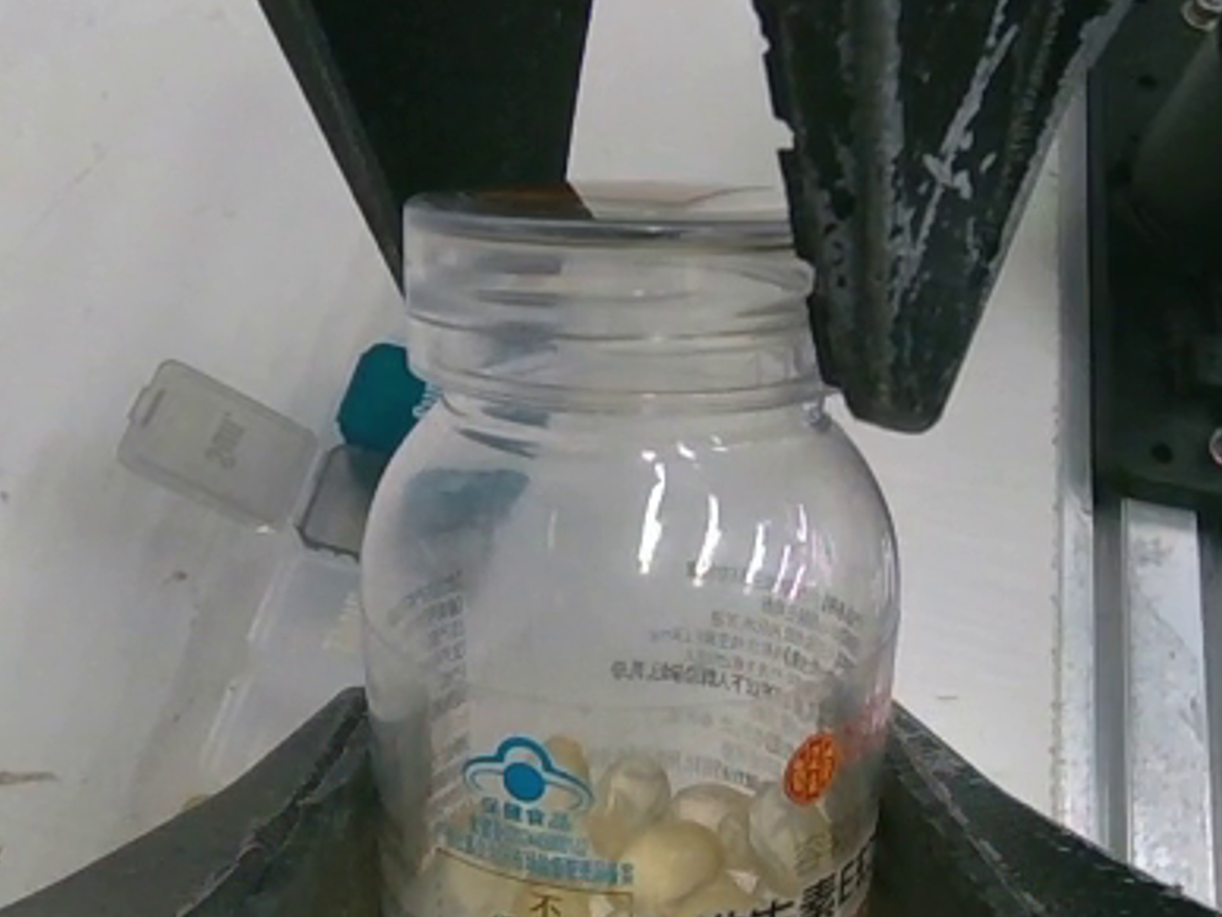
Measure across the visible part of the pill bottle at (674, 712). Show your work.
Real size ≈ 4.7 cm
Edges: (373, 712), (886, 712)
Size in the image = 886 - 373 = 513 px
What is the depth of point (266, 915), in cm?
8.7
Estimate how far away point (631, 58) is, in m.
0.380
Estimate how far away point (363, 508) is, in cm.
28.2
